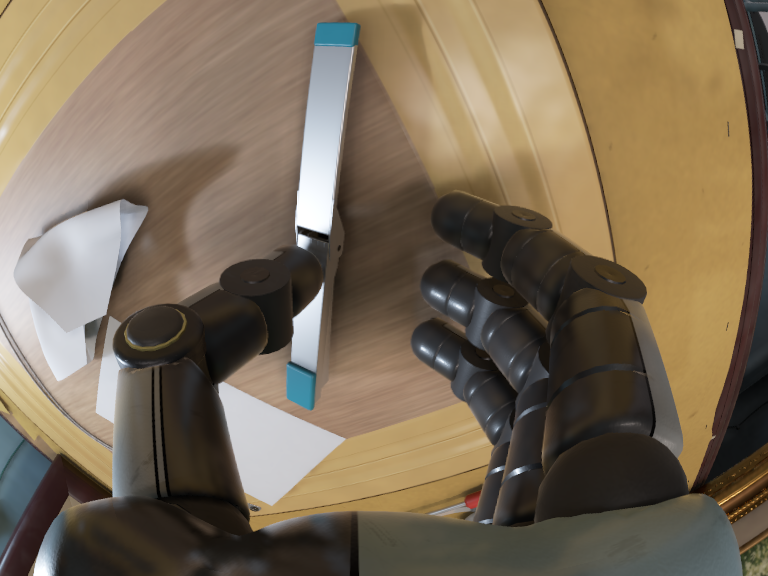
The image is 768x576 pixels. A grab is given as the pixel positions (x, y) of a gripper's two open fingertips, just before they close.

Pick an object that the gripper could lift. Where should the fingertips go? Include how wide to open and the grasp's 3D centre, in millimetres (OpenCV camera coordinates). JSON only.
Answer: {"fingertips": [[28, 235], [130, 318]], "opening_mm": 87, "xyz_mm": [-179, -7, 172]}

